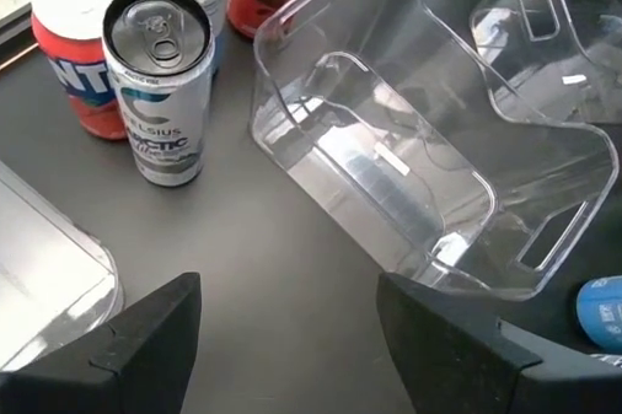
The remaining forward travel before the fingers are even with the red can @ (66,17) is 15.8 cm.
The straight-line distance between the gripper tips and the blue-silver can @ (614,296) is 38.3 cm.
To face the tall silver can @ (157,35) head-on, the hand should translate 6.1 cm left and 7.6 cm up.
